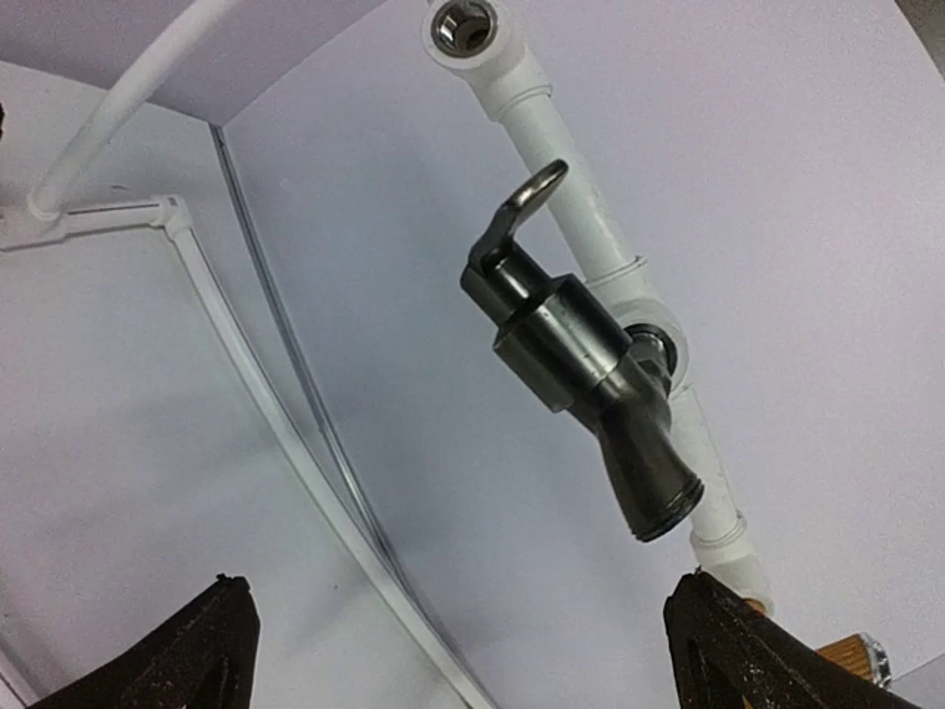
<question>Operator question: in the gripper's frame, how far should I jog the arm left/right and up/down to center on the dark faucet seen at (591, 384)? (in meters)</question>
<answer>right by 0.030 m; up by 0.025 m</answer>
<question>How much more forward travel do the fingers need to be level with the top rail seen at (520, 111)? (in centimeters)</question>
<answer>about 16.8 cm</answer>
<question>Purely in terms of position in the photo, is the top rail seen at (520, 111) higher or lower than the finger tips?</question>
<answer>higher</answer>
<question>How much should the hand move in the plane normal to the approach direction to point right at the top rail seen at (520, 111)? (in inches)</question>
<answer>right by 0.9 in; up by 3.6 in</answer>
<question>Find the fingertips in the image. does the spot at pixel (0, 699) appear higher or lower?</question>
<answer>lower</answer>
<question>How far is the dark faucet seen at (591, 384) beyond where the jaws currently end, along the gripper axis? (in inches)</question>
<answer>about 1.9 in</answer>
